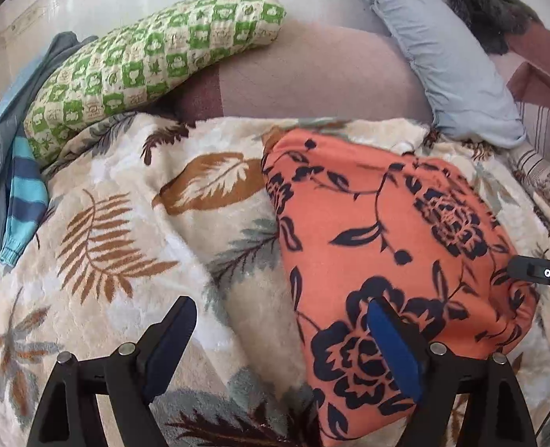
### Which lies at a shorter distance from the camera: the mauve pillow located at (312,77) or the leaf-print blanket located at (131,246)?
The leaf-print blanket is closer to the camera.

### Estimate, in the real 3D scene, the distance from the mauve pillow located at (312,77) to the leaf-print blanket located at (131,246).
I get 0.415 m.

### From where the camera sits, does the surface at (146,369) lie nearer than the pale blue pillow located at (446,61)? Return a boolean.
true

### From this vantage point, how far off is the surface at (317,161)?
The surface at (317,161) sits about 0.211 m away.

### Camera-to-surface at (425,91) range?
Around 0.402 m.

### Let me know the depth of the green checked pillow located at (154,61).
It's about 0.282 m away.

